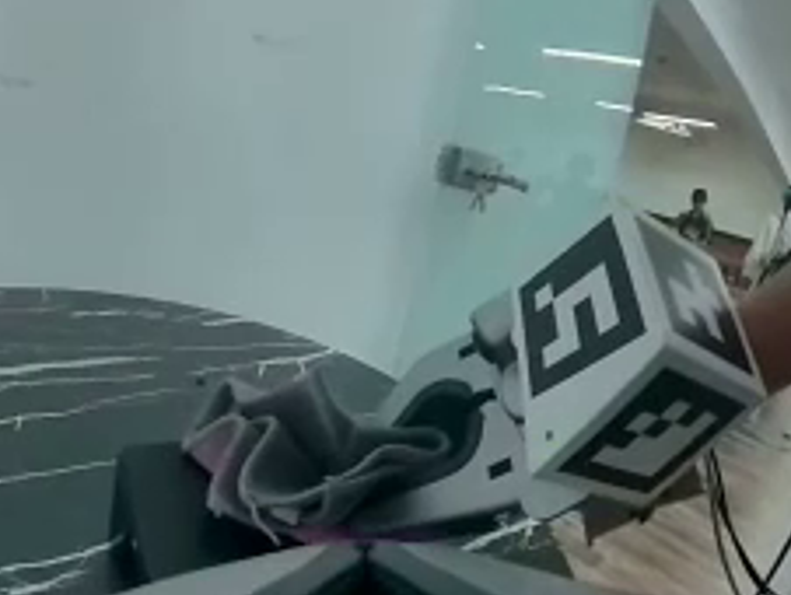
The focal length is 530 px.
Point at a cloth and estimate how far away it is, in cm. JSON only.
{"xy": [288, 460], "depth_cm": 25.1}
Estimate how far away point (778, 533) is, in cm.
206.1
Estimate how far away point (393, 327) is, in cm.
118.4
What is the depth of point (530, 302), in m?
0.200
